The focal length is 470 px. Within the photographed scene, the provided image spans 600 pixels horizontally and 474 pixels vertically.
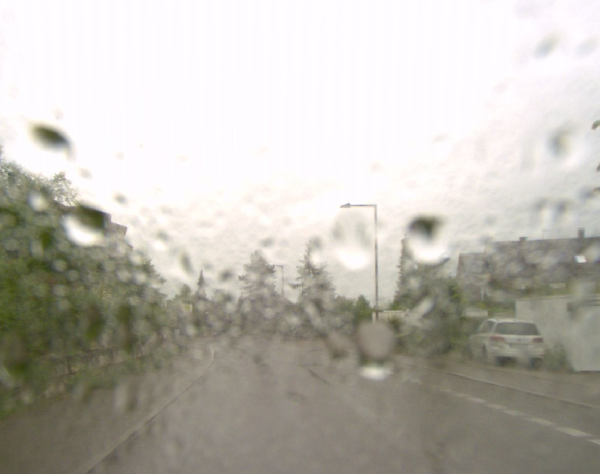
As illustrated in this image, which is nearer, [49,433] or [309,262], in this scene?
[49,433]

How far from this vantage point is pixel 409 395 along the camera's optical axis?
34.5 feet

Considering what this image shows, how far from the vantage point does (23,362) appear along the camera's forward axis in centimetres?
977

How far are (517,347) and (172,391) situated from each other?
10893 mm

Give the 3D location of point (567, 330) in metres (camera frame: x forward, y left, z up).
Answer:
(15.67, -8.37, -3.06)

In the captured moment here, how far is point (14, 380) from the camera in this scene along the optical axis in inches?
318

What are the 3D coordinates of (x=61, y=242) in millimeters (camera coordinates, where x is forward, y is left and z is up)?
(22653, 11782, -227)

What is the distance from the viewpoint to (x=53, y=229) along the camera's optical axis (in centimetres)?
2310

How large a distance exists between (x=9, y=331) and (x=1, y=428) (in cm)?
193

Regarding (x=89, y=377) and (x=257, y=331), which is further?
(x=257, y=331)

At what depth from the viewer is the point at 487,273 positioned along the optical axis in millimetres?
54049

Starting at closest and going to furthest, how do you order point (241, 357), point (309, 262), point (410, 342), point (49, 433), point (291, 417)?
point (49, 433)
point (291, 417)
point (410, 342)
point (241, 357)
point (309, 262)

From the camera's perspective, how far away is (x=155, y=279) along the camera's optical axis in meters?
31.6

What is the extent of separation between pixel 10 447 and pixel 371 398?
7163 mm

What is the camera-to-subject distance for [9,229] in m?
17.2

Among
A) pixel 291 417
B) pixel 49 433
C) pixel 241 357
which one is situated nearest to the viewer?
pixel 49 433

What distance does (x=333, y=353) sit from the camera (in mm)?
26362

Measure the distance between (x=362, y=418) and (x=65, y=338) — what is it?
29.7 ft

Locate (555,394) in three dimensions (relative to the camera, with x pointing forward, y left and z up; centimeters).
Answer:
(1000, -527, -330)

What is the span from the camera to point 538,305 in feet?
60.4

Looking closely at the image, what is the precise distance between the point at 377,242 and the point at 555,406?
18391mm

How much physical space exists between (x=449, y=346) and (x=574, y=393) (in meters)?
8.46

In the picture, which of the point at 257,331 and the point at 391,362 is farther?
the point at 257,331
